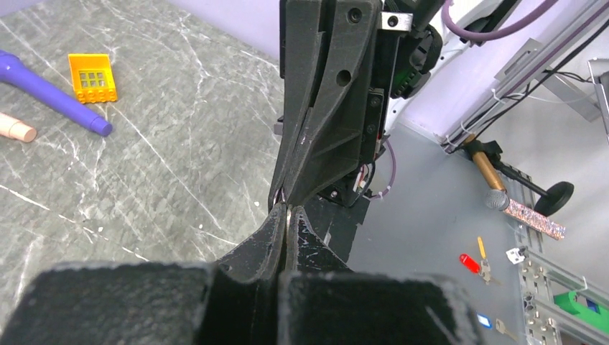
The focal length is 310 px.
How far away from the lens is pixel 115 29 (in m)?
0.70

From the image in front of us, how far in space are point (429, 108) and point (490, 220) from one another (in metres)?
0.32

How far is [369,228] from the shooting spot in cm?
61.4

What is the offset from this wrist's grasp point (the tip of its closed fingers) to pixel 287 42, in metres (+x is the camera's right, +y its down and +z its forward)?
(-0.003, -0.092, 0.027)

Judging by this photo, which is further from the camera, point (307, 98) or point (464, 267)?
point (464, 267)

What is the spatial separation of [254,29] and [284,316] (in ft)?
2.99

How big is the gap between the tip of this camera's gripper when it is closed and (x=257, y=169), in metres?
0.47

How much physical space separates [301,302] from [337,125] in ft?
0.54

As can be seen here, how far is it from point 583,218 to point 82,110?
1.48 metres

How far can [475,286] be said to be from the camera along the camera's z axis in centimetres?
62.0

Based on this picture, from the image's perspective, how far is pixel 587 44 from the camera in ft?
1.93

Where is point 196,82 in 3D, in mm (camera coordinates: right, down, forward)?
(-239, -205, 688)

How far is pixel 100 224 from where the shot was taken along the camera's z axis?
460mm

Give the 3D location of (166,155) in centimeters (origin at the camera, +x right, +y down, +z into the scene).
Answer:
(-25.0, -3.4, 56.1)

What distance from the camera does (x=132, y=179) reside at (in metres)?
0.52

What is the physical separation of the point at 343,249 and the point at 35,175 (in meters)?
0.51

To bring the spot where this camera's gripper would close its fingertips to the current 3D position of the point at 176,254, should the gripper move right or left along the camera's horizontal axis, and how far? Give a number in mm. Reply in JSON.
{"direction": "left", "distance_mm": 188}

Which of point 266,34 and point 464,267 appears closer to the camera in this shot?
point 464,267

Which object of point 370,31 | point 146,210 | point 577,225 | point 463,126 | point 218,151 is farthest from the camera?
point 577,225

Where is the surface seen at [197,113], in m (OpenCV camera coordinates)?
(-0.220, -0.125, 0.640)

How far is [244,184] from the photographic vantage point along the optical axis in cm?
58.2

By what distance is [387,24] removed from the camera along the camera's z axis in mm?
178

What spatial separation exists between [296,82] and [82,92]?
1.796ft

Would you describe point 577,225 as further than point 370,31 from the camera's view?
Yes

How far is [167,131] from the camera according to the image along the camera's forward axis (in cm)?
59.0

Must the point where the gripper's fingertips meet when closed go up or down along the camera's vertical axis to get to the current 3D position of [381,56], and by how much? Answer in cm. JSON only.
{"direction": "up", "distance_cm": 9.2}

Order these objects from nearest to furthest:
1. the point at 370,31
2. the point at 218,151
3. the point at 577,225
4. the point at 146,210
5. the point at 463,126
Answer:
1. the point at 370,31
2. the point at 146,210
3. the point at 218,151
4. the point at 463,126
5. the point at 577,225
